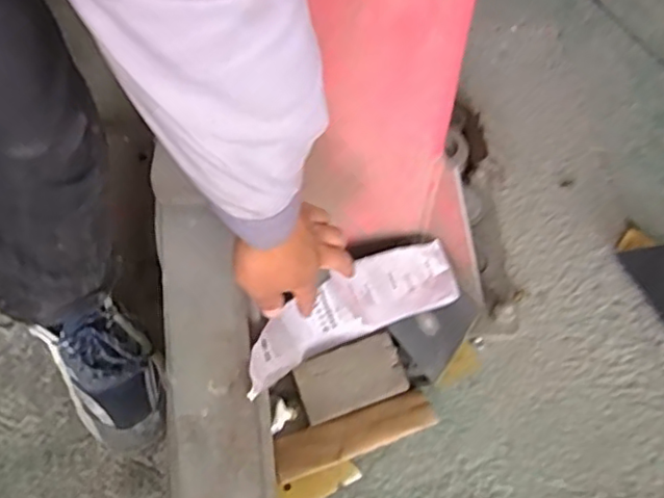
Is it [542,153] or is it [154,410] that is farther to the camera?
[542,153]

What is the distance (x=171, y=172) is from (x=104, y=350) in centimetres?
21.4

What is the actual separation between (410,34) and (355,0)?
2.33 inches

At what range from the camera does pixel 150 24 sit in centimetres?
29.3

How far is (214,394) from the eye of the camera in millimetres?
603

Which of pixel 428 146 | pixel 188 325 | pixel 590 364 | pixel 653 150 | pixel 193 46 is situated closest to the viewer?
pixel 193 46

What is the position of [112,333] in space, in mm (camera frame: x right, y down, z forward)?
(-245, 95, 726)

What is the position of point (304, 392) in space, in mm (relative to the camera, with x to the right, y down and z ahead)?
(-32, 169, 742)

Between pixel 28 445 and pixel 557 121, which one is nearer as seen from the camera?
pixel 28 445

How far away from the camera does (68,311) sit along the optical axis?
0.68 metres

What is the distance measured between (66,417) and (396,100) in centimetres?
52.9

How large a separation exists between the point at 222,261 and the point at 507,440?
40.4cm

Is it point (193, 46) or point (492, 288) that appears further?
point (492, 288)

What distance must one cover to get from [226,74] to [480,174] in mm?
675

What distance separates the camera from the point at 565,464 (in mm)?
733

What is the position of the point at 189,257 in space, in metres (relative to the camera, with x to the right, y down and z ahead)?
(-0.144, 0.009, 0.654)

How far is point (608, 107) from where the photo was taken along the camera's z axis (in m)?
1.11

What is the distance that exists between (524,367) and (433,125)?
0.35 meters

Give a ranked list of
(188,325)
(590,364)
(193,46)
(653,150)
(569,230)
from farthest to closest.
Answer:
1. (653,150)
2. (569,230)
3. (590,364)
4. (188,325)
5. (193,46)

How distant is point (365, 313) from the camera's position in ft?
2.50

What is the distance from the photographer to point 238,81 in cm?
34.2

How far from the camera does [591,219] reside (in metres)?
0.95

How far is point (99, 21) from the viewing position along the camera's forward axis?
0.31 meters
